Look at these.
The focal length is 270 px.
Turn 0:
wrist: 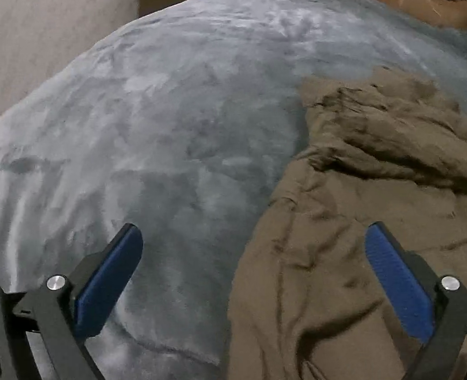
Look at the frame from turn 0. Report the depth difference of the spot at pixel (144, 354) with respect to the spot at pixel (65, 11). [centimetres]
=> -93.0 cm
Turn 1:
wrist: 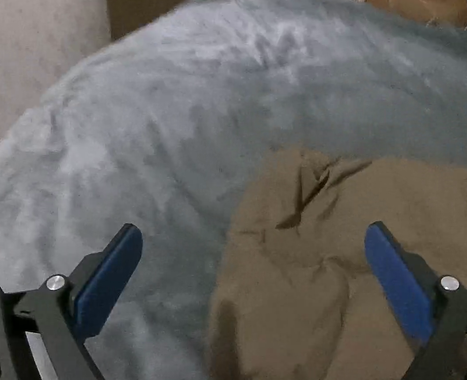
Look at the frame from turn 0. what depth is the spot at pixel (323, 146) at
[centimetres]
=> 30.2 cm
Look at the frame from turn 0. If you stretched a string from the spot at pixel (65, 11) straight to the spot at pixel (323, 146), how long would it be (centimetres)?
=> 165.9 cm
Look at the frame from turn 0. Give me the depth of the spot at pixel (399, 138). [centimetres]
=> 29.3 cm
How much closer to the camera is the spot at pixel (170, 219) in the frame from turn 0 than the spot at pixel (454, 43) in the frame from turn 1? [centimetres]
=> 73.0 cm
